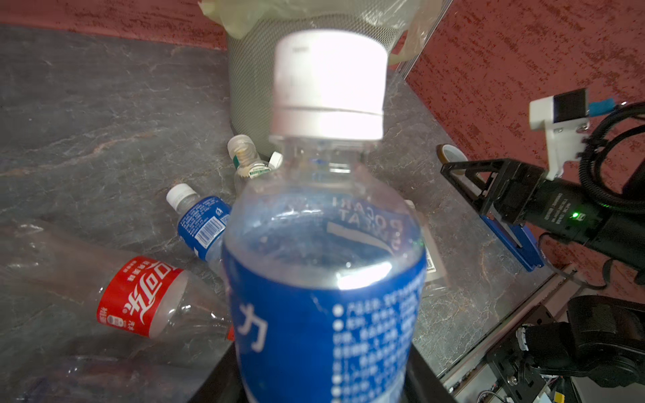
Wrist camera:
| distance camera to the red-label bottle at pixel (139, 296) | 8 in. |
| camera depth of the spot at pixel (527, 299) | 18 in. |
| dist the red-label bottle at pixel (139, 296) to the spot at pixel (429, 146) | 26 in. |
